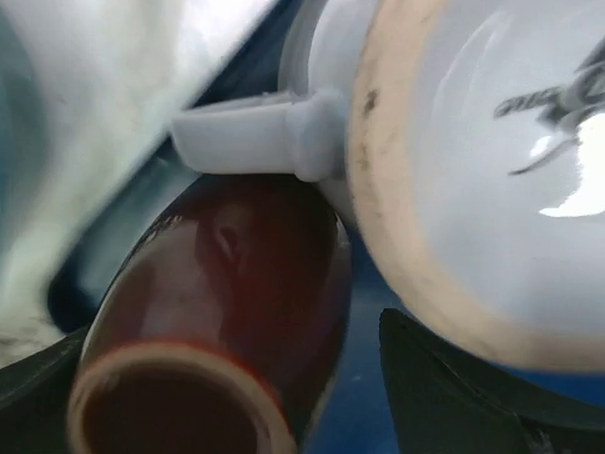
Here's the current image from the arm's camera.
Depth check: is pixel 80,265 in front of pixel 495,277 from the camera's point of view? No.
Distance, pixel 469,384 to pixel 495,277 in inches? Roughly 1.2 in.
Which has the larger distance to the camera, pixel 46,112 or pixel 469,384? Pixel 46,112.
